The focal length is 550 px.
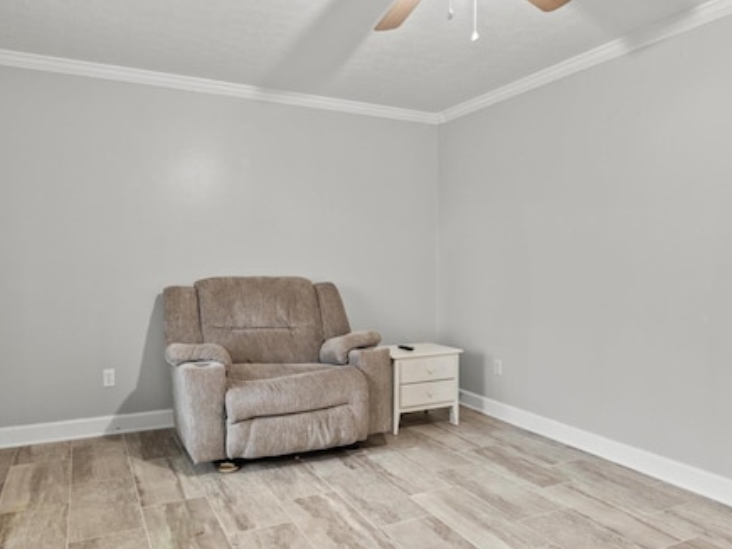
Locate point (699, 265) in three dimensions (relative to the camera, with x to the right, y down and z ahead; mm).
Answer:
(1692, -55, 3016)

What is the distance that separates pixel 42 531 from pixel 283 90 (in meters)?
3.12

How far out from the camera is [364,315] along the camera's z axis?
452cm

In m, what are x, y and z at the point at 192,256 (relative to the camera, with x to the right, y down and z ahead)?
(-1.24, -0.13, 3.84)

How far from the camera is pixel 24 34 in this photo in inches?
115

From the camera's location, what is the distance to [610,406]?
136 inches

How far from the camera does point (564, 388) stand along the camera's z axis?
3.74 m

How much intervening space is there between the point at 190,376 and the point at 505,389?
2.32 meters

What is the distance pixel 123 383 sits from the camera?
3.63 m

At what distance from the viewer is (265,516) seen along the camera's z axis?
2575mm

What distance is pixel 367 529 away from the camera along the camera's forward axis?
2.50m

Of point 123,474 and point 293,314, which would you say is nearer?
point 123,474

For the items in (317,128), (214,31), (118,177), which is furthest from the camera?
(317,128)

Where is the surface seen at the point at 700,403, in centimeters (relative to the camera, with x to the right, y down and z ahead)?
(169, 65, 303)

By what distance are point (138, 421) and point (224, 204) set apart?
162 centimetres

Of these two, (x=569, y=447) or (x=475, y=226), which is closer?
(x=569, y=447)

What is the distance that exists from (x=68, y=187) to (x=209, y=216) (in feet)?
3.11

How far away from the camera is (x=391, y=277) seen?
4.64 metres

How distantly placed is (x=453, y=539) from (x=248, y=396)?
1.24m

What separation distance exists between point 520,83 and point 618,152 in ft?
3.04

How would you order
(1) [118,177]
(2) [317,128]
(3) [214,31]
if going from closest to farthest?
(3) [214,31]
(1) [118,177]
(2) [317,128]

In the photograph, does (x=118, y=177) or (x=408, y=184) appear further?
(x=408, y=184)

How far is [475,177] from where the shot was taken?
175 inches
